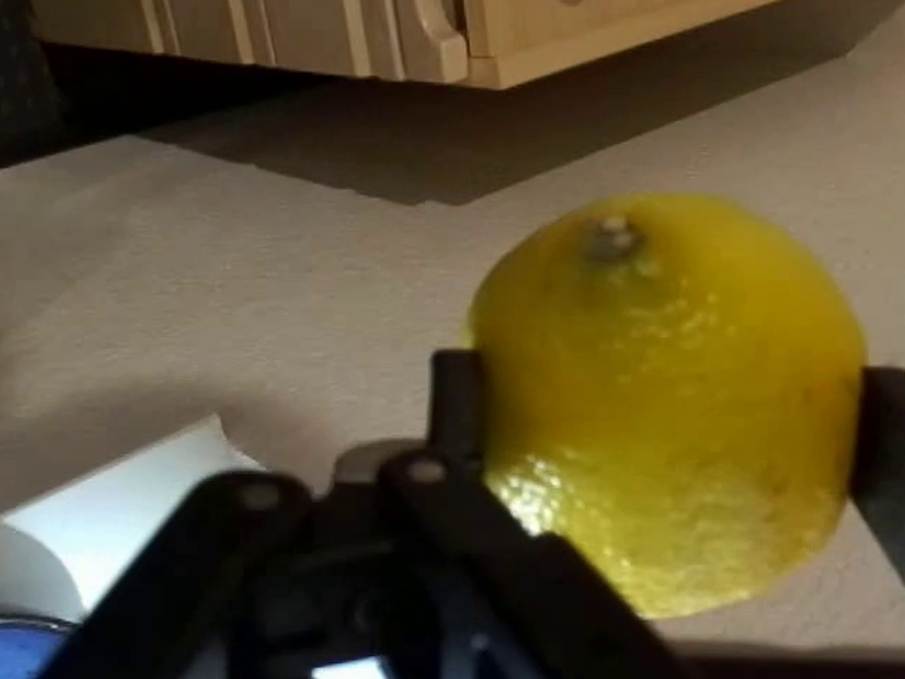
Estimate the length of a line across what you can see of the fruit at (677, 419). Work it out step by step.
Actual span ≈ 6.3 cm
Edge pixels: (648, 194), (702, 611)
Span in pixels = sqrt((702 - 648)^2 + (611 - 194)^2) = 420 px
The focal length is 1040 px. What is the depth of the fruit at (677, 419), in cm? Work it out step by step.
Distance from the camera = focal length * actual span / span in pixels = 1040 * 6.3 / 420 = 15.6 cm
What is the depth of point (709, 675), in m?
0.092
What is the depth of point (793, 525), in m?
0.152
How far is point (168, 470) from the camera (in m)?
0.434
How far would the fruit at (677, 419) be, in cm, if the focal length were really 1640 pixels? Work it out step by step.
Distance from the camera = focal length * actual span / span in pixels = 1640 * 6.3 / 420 = 24.6 cm
